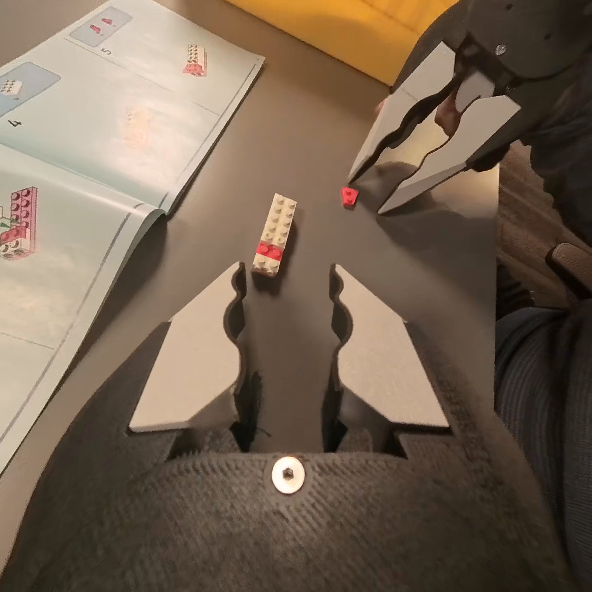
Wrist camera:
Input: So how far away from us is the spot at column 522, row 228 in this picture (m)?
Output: 1.577 meters
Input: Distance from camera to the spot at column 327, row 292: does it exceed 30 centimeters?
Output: no
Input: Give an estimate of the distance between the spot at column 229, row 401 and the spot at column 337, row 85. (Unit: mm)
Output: 327 millimeters
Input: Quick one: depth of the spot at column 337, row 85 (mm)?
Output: 275 millimeters
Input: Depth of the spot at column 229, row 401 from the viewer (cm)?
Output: 6.8 centimeters
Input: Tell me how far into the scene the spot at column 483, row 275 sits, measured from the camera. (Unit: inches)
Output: 9.5 inches
